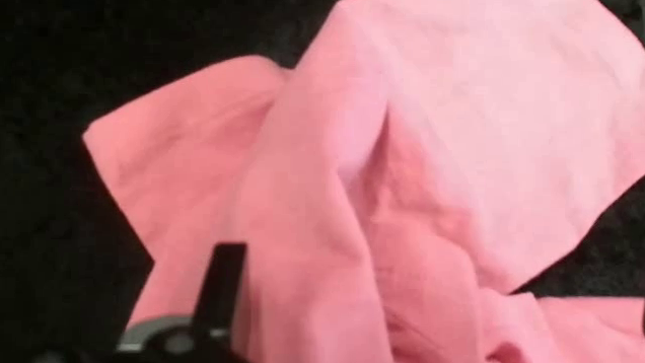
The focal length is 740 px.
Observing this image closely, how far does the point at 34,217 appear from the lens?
237 mm

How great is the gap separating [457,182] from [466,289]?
1.38 inches

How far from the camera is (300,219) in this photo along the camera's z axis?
0.198 m

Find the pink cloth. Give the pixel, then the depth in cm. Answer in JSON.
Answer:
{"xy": [439, 173], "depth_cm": 23.2}

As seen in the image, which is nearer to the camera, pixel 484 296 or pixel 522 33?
pixel 484 296

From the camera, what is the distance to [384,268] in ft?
0.727

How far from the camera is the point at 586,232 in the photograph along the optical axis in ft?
0.831

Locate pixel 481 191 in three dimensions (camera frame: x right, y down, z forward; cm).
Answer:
(5.1, 0.3, 23.8)

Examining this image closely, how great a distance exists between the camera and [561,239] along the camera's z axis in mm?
249

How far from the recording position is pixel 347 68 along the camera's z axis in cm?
22.2

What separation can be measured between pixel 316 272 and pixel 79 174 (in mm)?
97

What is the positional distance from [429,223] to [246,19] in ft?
0.317

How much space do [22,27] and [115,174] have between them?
0.062 m

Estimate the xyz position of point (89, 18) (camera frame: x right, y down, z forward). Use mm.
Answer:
(-80, -56, 253)

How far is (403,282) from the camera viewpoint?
0.720ft

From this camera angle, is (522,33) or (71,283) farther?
(522,33)

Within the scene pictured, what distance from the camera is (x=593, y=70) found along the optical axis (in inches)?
10.29
